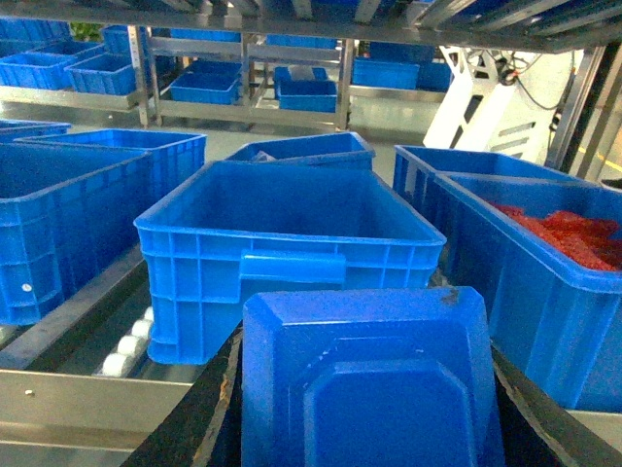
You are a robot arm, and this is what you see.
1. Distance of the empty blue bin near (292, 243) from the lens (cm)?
38.7
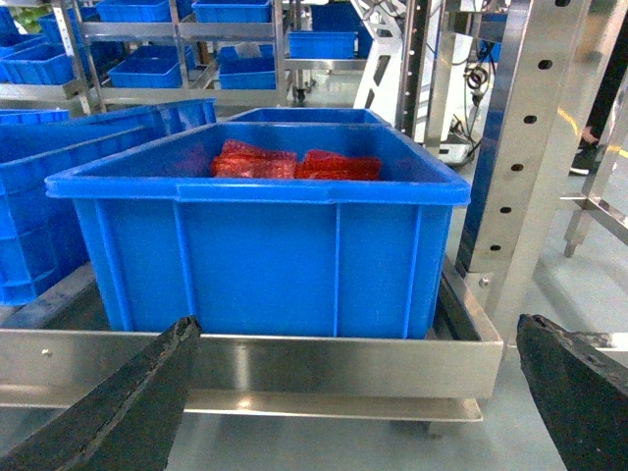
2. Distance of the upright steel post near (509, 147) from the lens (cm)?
40.4
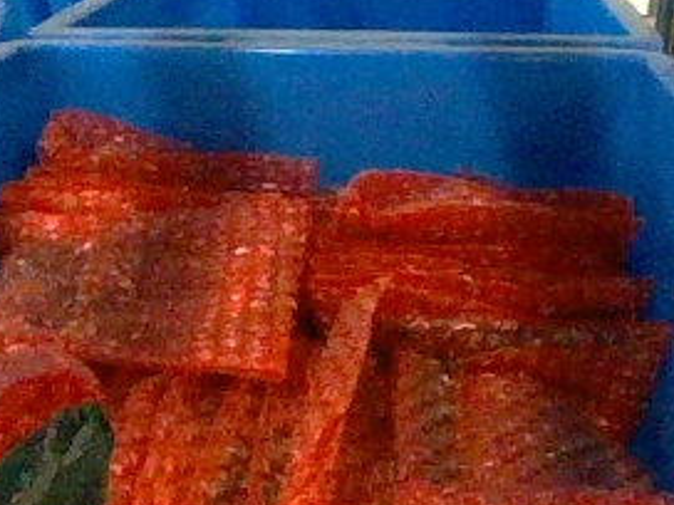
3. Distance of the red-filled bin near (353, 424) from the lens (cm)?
33.5
